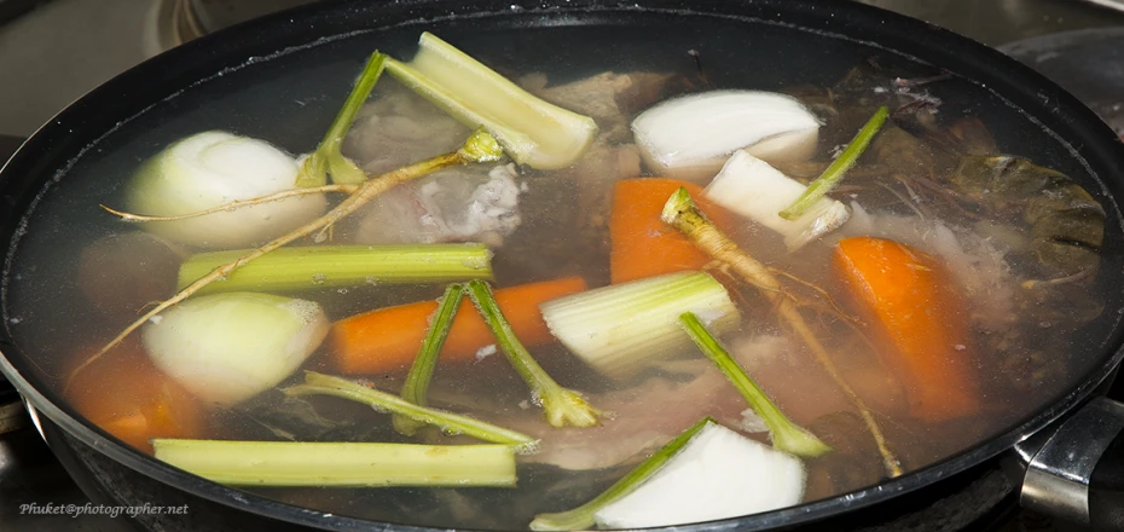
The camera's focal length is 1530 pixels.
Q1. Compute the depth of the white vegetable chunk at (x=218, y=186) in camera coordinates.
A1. 54.7 centimeters

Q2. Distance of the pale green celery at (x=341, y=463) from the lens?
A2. 45.4 centimeters

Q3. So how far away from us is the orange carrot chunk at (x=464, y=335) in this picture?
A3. 49.8 centimeters

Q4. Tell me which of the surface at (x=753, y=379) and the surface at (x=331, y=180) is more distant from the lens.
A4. the surface at (x=331, y=180)

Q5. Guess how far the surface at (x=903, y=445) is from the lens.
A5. 46.1 centimeters

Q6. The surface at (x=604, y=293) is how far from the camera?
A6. 51.0 centimeters

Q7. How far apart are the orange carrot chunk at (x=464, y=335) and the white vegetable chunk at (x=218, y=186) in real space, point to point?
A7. 11.5 centimeters

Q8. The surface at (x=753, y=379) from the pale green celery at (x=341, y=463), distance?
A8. 13.1 centimeters

